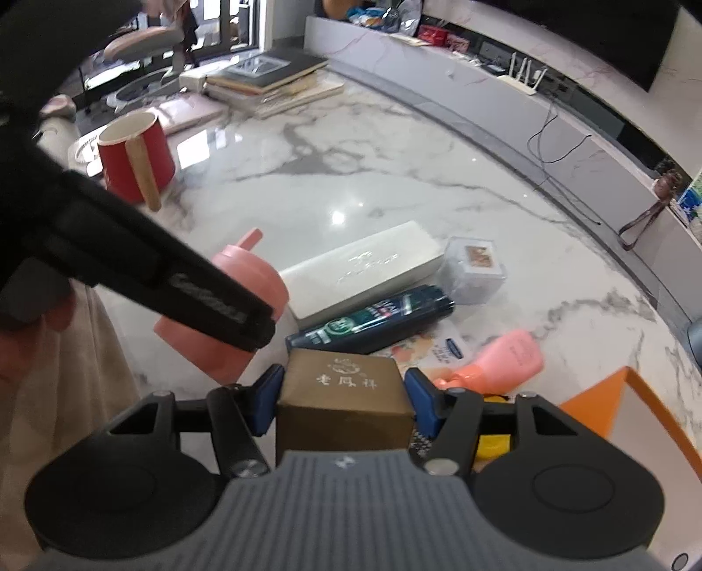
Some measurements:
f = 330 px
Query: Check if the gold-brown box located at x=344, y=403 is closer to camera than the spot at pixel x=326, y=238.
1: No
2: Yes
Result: 2
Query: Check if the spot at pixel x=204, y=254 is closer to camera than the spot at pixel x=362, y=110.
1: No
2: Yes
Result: 2
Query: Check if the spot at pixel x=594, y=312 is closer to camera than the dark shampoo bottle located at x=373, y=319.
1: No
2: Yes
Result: 1
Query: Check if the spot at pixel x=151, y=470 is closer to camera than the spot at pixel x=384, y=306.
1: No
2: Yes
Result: 2
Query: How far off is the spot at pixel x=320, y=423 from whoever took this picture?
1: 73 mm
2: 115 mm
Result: 2
